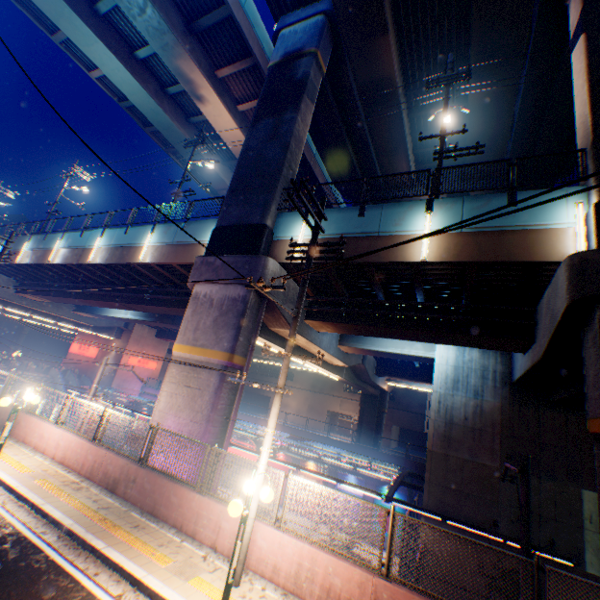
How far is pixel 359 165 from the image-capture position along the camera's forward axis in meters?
26.6

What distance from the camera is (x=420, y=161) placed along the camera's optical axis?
27.3m

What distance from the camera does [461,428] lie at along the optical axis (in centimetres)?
1570

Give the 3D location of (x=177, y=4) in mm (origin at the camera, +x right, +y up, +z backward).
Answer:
(-7403, 17837, -18806)

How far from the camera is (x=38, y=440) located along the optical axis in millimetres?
12031

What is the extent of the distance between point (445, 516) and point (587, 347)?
32.7ft

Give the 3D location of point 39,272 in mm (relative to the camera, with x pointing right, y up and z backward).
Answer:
(-21623, 2257, -25736)

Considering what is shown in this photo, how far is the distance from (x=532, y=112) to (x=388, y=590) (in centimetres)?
2542

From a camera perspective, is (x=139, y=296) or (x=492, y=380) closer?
(x=492, y=380)

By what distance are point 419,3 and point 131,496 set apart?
26.5m

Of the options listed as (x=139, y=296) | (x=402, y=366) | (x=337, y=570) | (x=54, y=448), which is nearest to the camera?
(x=337, y=570)

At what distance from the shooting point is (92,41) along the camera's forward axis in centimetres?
2049

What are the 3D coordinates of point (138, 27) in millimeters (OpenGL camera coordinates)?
(-9807, 16582, -18965)

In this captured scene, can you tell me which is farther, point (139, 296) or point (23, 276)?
point (23, 276)

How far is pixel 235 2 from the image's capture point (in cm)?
1852

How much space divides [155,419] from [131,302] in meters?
12.9

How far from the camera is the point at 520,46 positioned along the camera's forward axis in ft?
54.7

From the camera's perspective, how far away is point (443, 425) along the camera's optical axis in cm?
1606

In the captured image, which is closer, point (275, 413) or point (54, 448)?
point (275, 413)

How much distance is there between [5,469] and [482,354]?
20.4 meters

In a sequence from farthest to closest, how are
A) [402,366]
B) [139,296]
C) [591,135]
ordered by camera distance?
[402,366]
[139,296]
[591,135]

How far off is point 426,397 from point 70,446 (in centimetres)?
4524

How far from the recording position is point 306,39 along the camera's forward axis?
1740 centimetres
